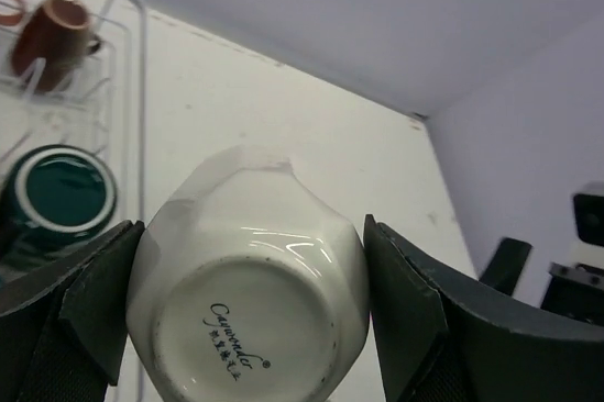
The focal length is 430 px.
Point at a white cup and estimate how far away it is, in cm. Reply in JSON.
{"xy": [246, 314], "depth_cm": 11.1}
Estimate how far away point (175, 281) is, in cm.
10.8
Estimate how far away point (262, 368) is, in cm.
11.4
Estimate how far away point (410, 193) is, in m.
0.831
